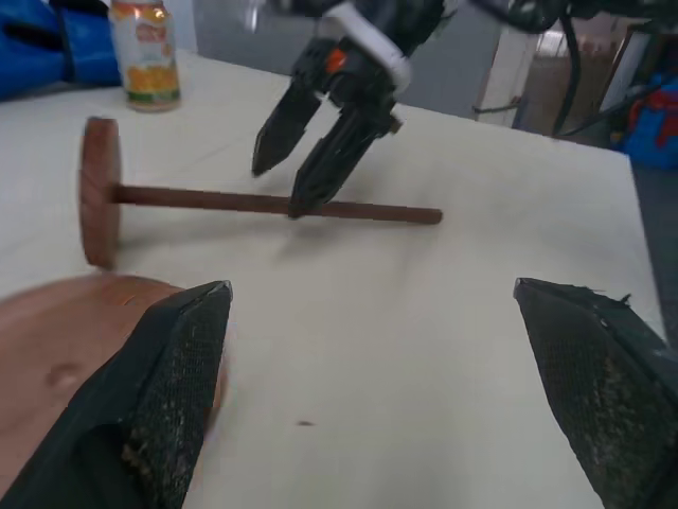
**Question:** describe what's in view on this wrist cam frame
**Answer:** A white table has a brown wooden piece lying on it, a rod with a disc-shaped end, and a second robot gripper is reaching down to the rod. A round brown object sits at the lower left, partly hidden by one of the camera's own dark gripper fingers. Behind them are a can with an orange design and something blue.

**Question:** Please tell me the depth of the point at 366,226 as seen from the camera. I need it in metres. Round it.
**Answer:** 0.32

**Question:** Can you see whether the point at 213,290 or the pole at 265,202 is farther from the camera?
**Answer:** pole at 265,202

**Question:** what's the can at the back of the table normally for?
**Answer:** holding a drink

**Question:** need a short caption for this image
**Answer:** Robot gripper reaching for a wooden rod

**Question:** Find the distance between the pole at 265,202 and the point at 366,226. I need it in metres. Round it.
**Answer:** 0.09

